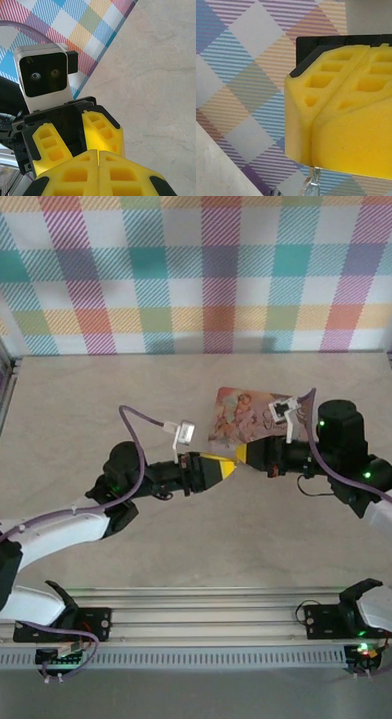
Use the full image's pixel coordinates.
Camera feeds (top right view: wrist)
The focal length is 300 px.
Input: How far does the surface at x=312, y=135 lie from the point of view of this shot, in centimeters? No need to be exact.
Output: approx. 9 centimeters
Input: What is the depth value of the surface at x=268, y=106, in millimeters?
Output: approx. 680 millimeters
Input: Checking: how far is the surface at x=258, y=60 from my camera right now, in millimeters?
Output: approx. 659 millimeters
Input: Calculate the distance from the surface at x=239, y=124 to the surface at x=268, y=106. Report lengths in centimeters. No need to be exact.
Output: approx. 8 centimeters
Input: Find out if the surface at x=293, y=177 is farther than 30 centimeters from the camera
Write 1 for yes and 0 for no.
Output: 1
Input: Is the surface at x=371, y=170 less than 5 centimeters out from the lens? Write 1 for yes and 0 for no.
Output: 0
